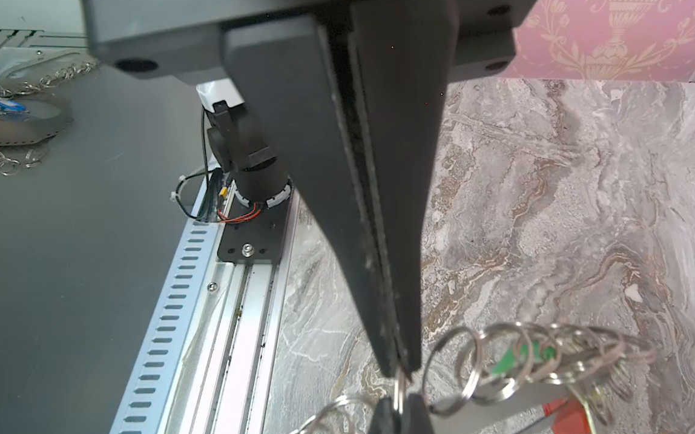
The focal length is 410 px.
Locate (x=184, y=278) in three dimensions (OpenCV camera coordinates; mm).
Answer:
(-172, 61, 476)

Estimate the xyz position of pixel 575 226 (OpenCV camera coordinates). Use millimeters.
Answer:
(289, 11, 483)

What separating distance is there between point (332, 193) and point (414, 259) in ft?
0.075

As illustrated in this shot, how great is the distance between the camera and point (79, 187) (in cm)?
55.9

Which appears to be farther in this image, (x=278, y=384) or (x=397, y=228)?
(x=278, y=384)

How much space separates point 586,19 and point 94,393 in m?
0.823

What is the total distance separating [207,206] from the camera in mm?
532

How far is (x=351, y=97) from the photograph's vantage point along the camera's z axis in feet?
0.279

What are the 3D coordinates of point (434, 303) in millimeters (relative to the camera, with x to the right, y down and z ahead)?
(97, 86, 439)

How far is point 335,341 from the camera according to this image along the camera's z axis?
42.5 centimetres

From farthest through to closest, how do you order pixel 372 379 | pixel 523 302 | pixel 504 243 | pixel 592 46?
1. pixel 592 46
2. pixel 504 243
3. pixel 523 302
4. pixel 372 379

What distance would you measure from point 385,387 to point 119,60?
14.47 inches

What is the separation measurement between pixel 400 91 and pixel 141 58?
2.08 inches

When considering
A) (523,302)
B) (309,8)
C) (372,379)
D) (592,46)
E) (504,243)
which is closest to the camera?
(309,8)

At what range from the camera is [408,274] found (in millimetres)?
91

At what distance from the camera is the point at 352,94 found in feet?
0.278

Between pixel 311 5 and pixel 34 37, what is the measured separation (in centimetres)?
93.5

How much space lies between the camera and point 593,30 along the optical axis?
0.650 metres

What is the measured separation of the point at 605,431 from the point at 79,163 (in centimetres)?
67.4

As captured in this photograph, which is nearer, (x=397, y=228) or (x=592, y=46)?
(x=397, y=228)

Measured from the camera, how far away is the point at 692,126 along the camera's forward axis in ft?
1.872

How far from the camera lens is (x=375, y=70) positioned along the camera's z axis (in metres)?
0.076
